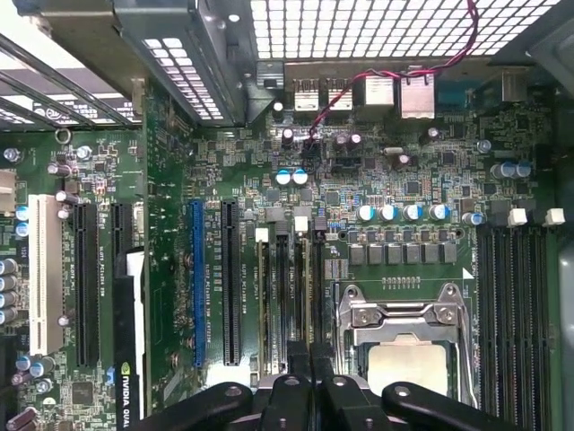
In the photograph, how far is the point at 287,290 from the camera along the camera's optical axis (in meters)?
0.200

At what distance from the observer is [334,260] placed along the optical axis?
0.201 m

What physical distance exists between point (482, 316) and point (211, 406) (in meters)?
0.168

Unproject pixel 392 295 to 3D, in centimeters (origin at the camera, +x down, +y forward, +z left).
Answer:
(4.3, 20.1, -6.1)

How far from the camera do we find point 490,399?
198 mm

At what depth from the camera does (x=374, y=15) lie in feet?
0.434

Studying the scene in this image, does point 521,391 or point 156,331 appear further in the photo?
point 521,391

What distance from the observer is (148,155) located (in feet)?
0.436

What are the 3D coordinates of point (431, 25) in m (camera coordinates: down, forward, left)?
(-0.078, 0.140, -0.058)

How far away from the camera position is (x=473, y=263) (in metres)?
0.201

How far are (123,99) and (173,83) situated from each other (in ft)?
0.115

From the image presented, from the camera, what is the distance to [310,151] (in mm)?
202

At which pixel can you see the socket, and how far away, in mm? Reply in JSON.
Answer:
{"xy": [404, 360], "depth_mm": 194}

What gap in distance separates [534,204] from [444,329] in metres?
0.086

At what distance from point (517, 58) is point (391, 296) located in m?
0.135

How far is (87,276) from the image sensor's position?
198 mm

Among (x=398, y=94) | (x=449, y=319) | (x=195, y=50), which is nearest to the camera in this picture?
(x=195, y=50)

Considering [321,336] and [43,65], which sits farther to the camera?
[321,336]
